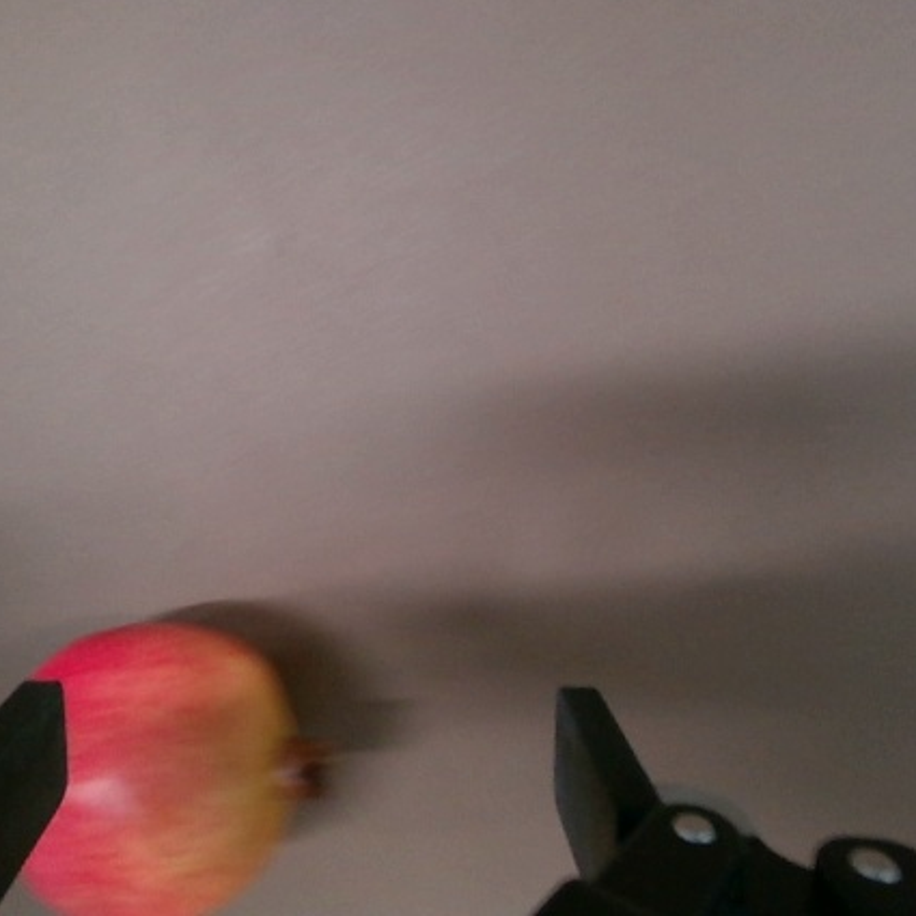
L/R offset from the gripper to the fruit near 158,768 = left 0.04 m
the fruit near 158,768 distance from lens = 0.19 m
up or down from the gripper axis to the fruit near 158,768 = down
